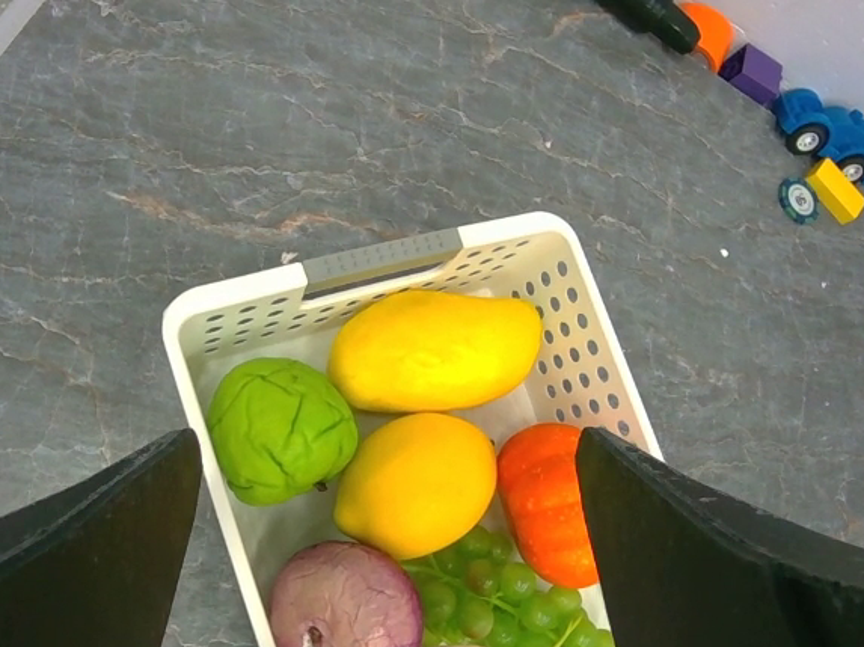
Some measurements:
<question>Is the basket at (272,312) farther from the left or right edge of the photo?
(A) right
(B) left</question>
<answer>(A)</answer>
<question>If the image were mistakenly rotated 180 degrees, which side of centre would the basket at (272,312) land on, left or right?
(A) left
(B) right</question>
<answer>(B)</answer>
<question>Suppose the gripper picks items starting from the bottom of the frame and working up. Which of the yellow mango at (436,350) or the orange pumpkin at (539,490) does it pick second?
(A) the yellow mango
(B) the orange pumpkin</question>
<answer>(A)</answer>
